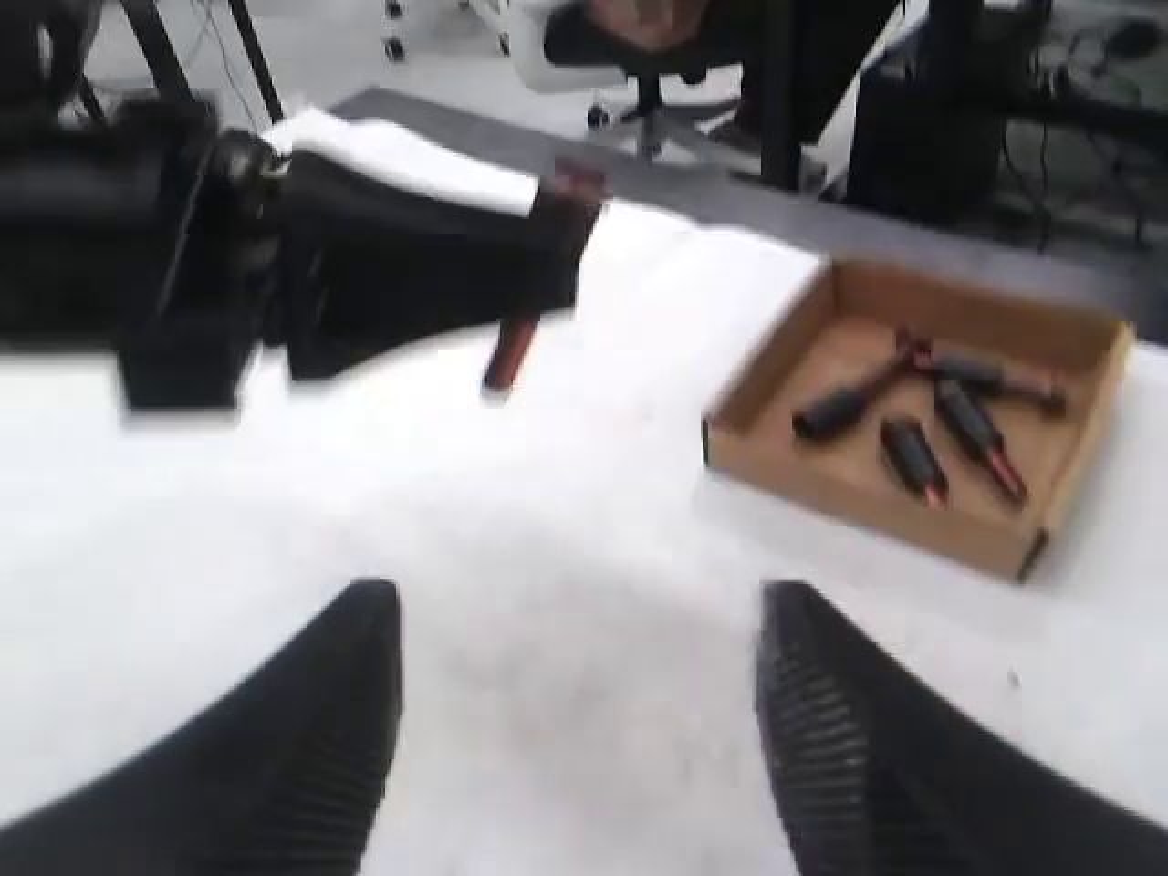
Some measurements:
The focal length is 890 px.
Q1. How wide should I open the fingers to get around the cardboard box in cm? Number only.
A1. 15.5

